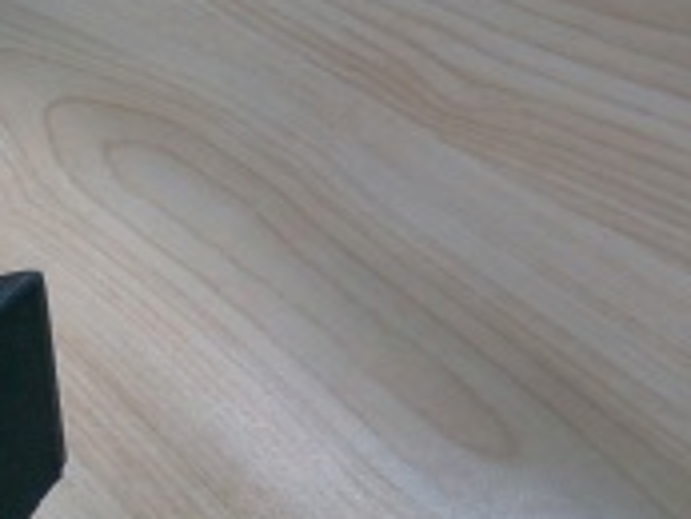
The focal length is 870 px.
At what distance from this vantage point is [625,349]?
0.193 meters

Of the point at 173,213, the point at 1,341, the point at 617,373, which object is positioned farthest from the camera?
the point at 173,213

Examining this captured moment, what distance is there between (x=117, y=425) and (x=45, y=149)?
0.100 metres

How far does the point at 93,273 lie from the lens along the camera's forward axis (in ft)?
0.725

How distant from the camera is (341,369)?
0.197 meters

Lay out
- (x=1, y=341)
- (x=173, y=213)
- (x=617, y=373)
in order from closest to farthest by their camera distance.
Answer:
(x=1, y=341)
(x=617, y=373)
(x=173, y=213)

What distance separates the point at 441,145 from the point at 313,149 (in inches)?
1.42

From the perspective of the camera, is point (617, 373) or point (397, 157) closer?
point (617, 373)

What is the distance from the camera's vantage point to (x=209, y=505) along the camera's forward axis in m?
0.177

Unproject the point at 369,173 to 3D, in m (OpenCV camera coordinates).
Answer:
(0.007, -0.024, 0.237)

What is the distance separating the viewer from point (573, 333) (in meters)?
0.197

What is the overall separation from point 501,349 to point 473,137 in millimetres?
73

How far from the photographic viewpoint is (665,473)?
0.567 feet

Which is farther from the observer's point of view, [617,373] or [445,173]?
[445,173]

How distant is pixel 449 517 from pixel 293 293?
2.64 inches

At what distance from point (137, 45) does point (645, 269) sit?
17.6cm

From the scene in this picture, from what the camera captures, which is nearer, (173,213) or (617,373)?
(617,373)

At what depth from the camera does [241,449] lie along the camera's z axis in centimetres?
18.5

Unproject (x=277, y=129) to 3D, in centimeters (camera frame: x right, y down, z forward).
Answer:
(-1.9, -3.8, 25.2)

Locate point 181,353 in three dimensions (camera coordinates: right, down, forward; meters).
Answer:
(-0.037, 0.021, 0.203)

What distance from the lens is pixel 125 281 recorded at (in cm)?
21.8

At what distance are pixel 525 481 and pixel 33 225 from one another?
0.143 m

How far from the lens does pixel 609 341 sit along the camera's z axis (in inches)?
7.68
